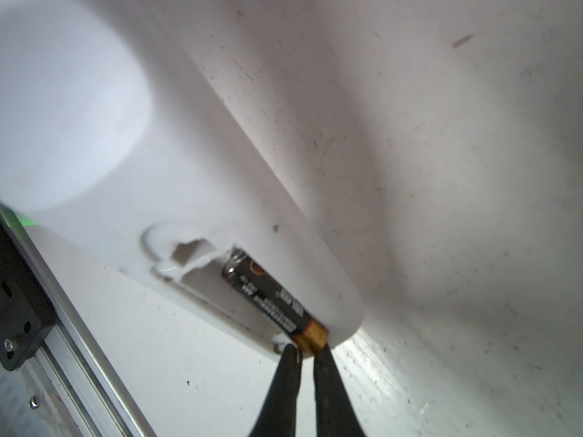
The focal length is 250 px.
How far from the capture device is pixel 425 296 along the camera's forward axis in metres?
0.11

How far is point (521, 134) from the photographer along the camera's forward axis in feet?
0.31

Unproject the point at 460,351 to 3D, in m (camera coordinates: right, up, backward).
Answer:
(0.078, -0.057, -0.109)

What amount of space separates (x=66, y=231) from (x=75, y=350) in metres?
0.21

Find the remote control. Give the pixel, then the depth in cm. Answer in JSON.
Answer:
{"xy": [185, 170], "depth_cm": 5.2}

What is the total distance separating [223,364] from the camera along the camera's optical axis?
0.15 meters

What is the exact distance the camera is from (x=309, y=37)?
0.12m

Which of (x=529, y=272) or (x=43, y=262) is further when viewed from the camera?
(x=43, y=262)

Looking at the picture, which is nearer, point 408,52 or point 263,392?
point 408,52

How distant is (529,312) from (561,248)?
0.091ft

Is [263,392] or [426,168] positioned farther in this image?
[263,392]

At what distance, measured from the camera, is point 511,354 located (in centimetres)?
10.2

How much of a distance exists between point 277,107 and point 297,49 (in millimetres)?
28

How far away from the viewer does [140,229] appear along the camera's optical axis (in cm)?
5.9

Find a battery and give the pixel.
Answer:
(272, 299)

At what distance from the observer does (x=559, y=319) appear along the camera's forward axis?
3.73 inches

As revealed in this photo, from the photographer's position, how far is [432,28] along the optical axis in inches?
3.97

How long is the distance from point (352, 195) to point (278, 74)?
7.0cm

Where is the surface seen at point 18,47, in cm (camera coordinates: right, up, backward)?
(-4.2, 2.5, -4.0)
